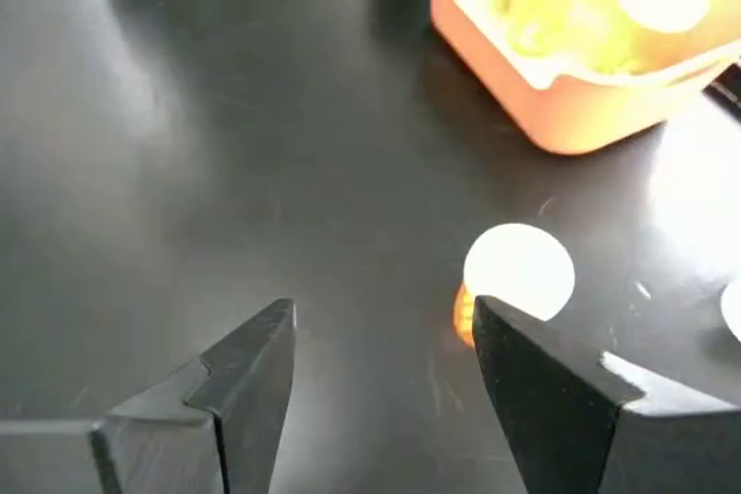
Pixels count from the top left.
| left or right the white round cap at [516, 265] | right |
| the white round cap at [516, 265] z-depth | 18.6 cm |
